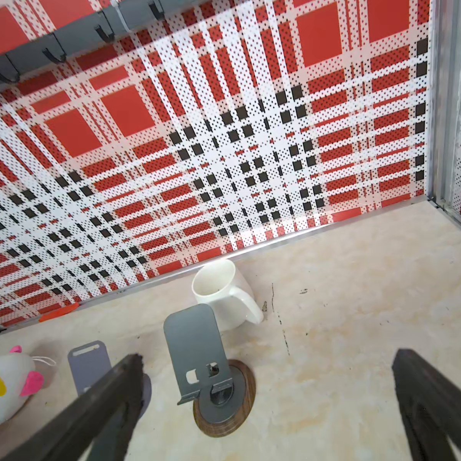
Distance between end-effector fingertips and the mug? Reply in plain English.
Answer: Straight-line range from the fingertips to the mug: 13.0 inches.
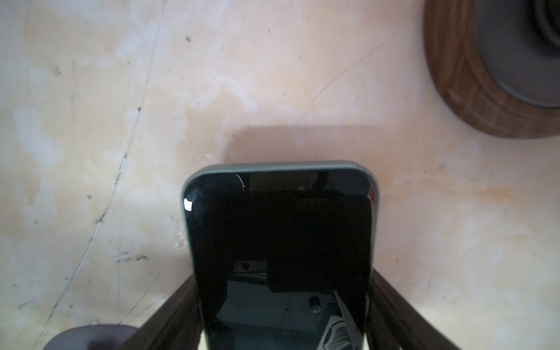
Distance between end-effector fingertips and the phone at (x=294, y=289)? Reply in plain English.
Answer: Straight-line range from the fingertips to the phone: 0.7 inches.
